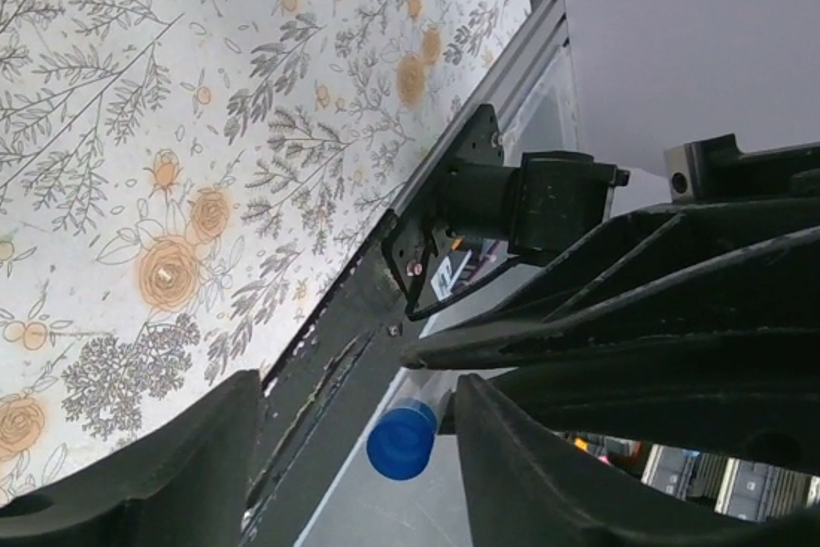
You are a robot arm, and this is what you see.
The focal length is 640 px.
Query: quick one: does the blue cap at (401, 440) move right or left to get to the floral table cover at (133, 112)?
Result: Left.
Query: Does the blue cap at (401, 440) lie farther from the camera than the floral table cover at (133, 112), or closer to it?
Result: Closer.
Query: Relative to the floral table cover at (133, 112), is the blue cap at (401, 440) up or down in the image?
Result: Down.
